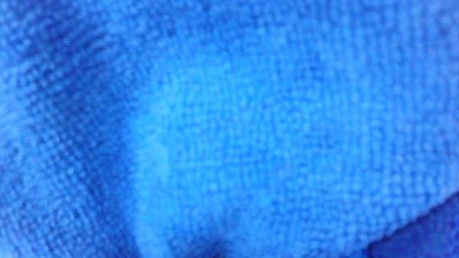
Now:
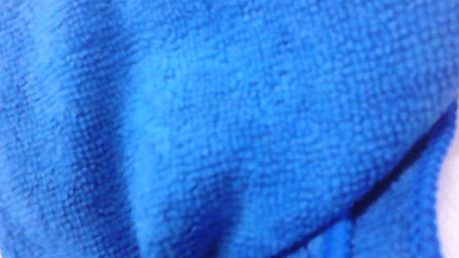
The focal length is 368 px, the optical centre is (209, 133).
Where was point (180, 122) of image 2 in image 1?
moved
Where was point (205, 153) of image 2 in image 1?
moved
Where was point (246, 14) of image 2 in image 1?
moved
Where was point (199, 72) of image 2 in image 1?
moved
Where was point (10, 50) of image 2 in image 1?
out of view
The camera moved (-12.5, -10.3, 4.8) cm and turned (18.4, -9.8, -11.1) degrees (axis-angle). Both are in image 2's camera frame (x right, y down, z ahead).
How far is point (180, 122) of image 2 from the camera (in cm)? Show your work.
Same point in image 1: it moved, so can't triangulate
Estimated depth ≈ 8.8 cm
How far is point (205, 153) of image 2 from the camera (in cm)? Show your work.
Same point in image 1: it moved, so can't triangulate
Estimated depth ≈ 8.4 cm
